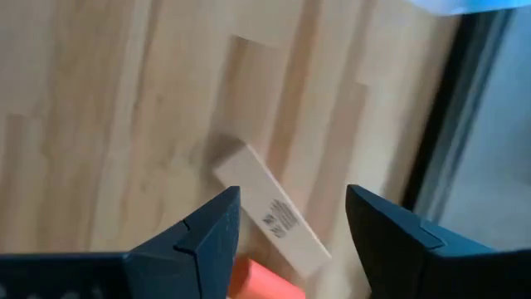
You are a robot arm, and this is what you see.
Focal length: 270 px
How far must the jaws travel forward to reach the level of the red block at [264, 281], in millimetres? About 54 mm, forward only.
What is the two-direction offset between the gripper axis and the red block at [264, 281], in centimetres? Go 1.5 cm to the left and 10.2 cm down.
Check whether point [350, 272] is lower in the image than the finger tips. Yes.
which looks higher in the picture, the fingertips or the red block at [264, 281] In the picture, the fingertips appear higher than the red block at [264, 281].
